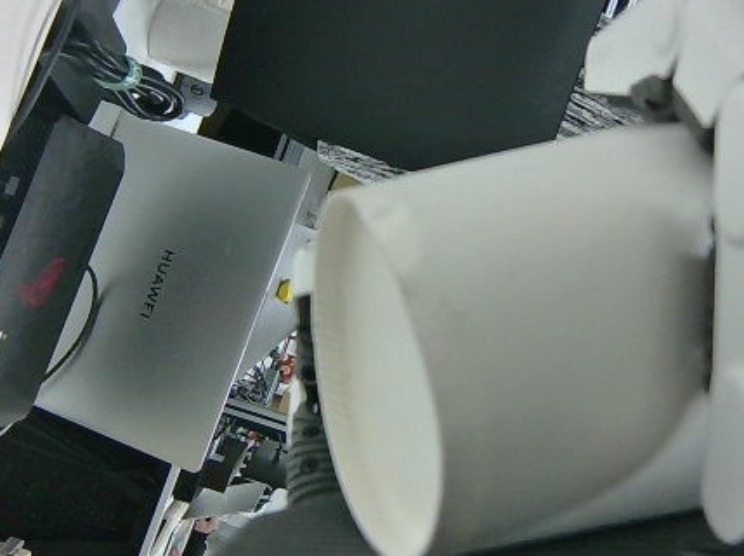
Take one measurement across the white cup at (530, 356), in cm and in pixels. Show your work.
True size ≈ 5.0 cm
Endpoints: (490, 157), (566, 532)
Size in pixels = √((566 - 490)² + (532 - 157)²) = 383 px
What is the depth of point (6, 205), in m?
0.566
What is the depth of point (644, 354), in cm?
9.9
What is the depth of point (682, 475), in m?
0.105
